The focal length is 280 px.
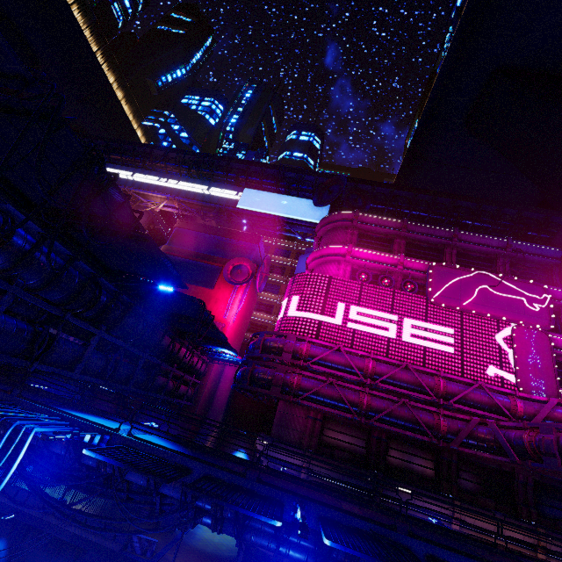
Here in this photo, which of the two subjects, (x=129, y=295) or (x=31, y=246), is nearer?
(x=31, y=246)

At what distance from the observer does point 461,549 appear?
10.3 m

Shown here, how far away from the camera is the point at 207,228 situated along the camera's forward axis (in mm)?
41188

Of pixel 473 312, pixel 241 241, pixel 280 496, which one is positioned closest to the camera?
pixel 280 496

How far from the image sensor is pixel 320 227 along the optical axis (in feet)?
109

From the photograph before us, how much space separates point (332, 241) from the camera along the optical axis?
30719 mm

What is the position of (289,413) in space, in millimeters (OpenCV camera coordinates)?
(685, 10854, 23078)

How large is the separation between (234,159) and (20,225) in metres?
40.7

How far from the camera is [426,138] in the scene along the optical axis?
178 ft

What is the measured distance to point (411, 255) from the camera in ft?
96.0

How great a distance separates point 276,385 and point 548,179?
156 feet

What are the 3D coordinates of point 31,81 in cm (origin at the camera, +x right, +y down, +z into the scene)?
(-471, -377, 530)

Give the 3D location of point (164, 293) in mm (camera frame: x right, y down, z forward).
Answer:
(-6208, 679, 14992)

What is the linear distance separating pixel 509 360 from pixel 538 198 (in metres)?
53.5

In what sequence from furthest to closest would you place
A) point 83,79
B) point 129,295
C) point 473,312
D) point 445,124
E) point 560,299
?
point 83,79
point 445,124
point 560,299
point 473,312
point 129,295

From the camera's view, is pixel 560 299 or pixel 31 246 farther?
pixel 560 299

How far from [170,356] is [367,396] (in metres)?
15.5

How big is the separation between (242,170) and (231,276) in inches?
697

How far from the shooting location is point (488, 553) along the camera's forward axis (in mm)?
10938

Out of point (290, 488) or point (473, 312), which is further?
point (473, 312)

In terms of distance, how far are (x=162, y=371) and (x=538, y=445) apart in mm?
25180

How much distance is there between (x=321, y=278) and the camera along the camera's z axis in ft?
85.8

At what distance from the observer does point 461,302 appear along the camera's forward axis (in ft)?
80.1
